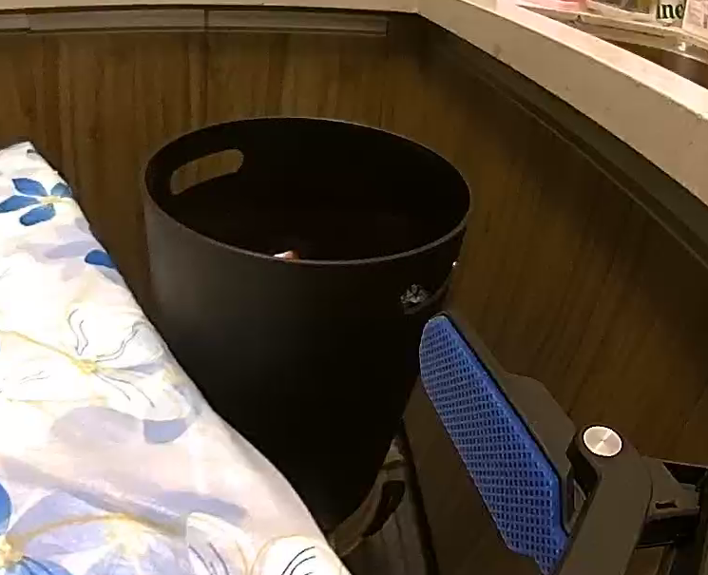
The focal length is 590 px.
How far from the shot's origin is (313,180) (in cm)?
49.8

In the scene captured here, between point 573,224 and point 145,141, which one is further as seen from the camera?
point 145,141

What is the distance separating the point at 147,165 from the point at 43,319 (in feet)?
0.42

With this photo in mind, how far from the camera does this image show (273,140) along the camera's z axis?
1.563ft

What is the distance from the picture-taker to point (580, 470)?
8.3 cm

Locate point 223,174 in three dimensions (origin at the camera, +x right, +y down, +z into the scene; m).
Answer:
(-0.109, -0.095, 0.472)

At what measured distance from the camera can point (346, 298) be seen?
1.021 ft

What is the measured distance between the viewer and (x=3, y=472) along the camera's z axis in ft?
0.76

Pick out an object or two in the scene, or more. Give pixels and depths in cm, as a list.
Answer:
- black bin (303, 278): 29.8 cm

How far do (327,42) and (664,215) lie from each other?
64.8 cm

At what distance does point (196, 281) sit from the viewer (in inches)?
12.58

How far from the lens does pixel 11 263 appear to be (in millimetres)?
374

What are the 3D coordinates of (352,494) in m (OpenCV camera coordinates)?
(0.008, 0.180, 0.484)

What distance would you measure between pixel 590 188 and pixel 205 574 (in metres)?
0.43

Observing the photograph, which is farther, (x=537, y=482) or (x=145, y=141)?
(x=145, y=141)

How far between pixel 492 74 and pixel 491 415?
0.66m

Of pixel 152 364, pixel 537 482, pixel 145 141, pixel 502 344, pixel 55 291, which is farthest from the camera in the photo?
pixel 145 141

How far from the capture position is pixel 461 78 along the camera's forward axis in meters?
0.77
